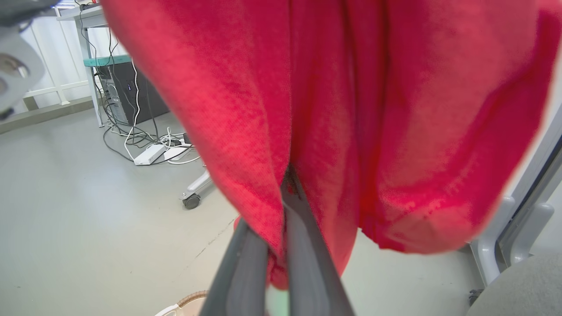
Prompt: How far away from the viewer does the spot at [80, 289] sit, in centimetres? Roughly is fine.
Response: Approximately 58 centimetres.

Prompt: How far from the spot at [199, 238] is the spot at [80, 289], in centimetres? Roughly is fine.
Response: Approximately 35 centimetres.

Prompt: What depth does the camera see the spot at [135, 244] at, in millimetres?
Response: Approximately 718 millimetres.

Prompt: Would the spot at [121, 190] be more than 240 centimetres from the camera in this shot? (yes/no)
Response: No.

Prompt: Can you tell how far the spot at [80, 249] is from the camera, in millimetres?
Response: Approximately 699 millimetres.

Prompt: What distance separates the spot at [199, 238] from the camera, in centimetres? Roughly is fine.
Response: Approximately 74 centimetres.

